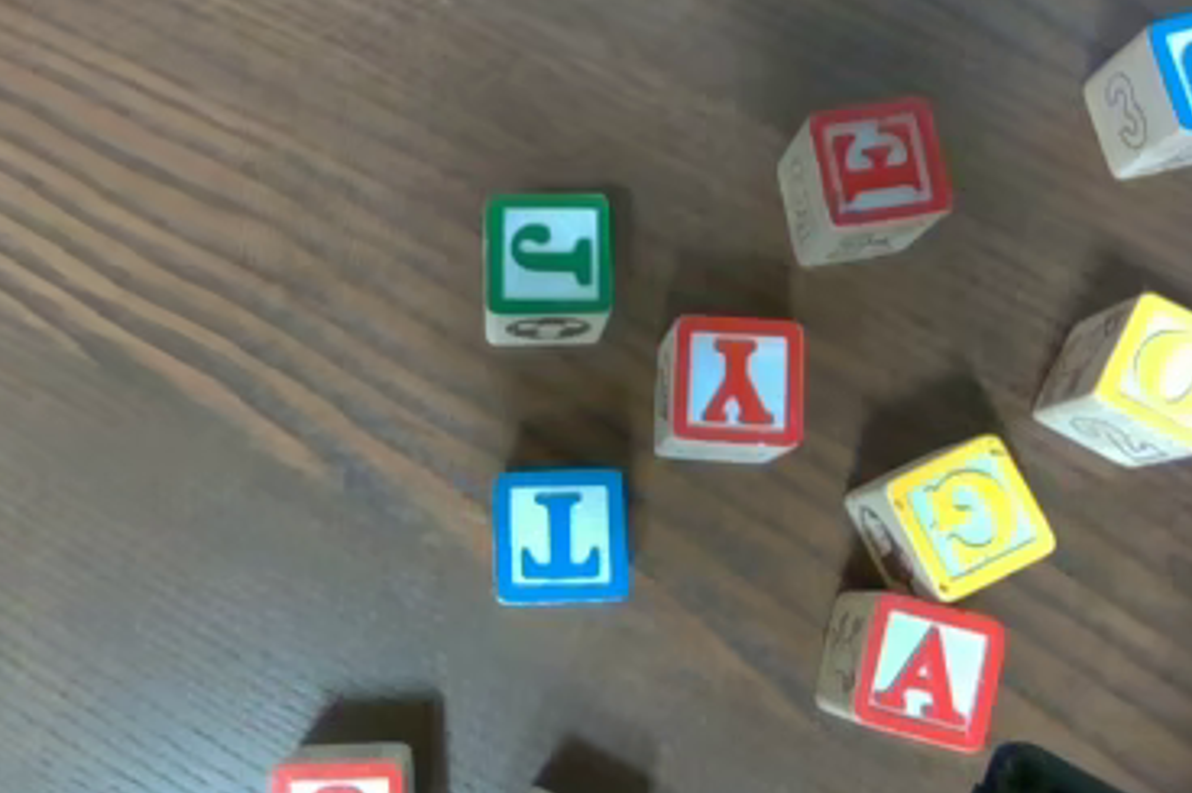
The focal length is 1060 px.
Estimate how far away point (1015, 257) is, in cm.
27.8
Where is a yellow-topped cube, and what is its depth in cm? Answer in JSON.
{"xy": [947, 516], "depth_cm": 23.9}
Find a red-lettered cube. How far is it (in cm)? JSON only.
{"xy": [730, 364], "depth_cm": 24.5}
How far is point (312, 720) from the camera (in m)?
0.267
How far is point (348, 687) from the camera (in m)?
0.268
